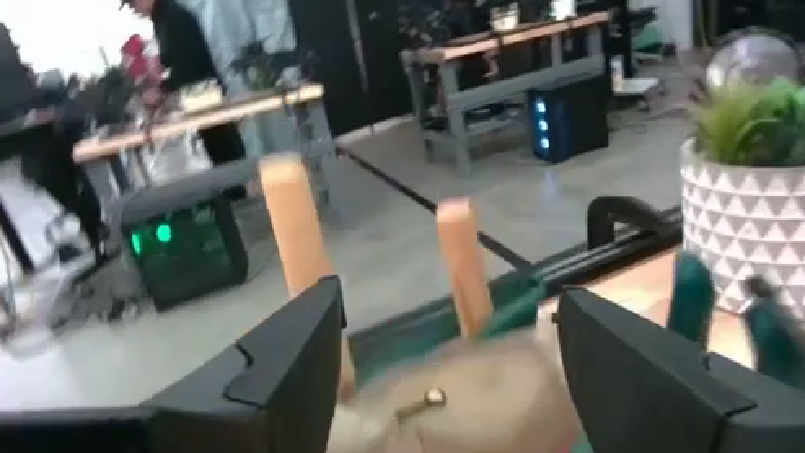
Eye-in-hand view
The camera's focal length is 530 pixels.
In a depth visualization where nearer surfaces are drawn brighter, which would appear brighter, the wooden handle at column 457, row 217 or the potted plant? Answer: The wooden handle.
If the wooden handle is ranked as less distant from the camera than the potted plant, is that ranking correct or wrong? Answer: Correct.
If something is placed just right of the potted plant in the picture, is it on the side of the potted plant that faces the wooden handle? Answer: No.
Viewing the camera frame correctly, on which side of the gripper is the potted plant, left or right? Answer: Right.
